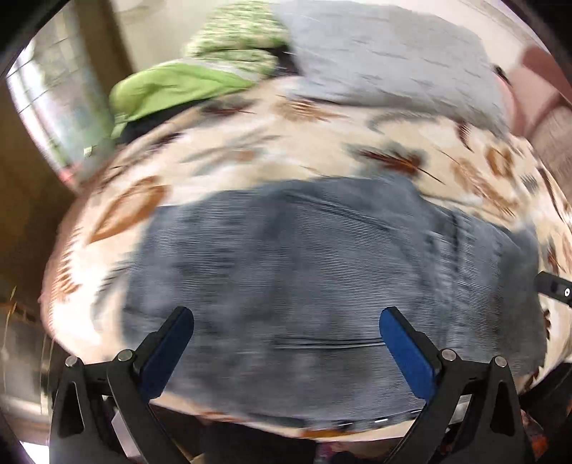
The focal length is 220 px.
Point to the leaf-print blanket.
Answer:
(250, 167)

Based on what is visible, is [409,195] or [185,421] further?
[409,195]

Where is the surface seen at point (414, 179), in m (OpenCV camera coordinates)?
(0.185, -0.094, 0.264)

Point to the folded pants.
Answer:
(321, 271)

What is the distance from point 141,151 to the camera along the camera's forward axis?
35.4 cm

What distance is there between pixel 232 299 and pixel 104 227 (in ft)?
0.890

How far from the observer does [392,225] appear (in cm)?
18.2

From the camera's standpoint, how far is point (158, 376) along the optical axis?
0.062 metres

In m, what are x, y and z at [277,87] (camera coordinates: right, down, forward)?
(-0.019, -0.399, 0.451)

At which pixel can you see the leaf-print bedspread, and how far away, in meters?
(321,160), 0.290 meters

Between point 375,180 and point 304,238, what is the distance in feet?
0.375

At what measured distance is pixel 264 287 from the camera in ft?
0.497

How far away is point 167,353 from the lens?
72 millimetres

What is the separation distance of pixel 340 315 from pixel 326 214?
0.079 m

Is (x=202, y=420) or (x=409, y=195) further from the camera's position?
(x=409, y=195)

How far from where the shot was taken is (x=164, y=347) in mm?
71

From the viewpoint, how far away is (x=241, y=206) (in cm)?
17.4

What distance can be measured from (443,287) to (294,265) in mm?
138

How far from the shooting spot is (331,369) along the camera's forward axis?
132 millimetres

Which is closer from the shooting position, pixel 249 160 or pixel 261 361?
pixel 261 361
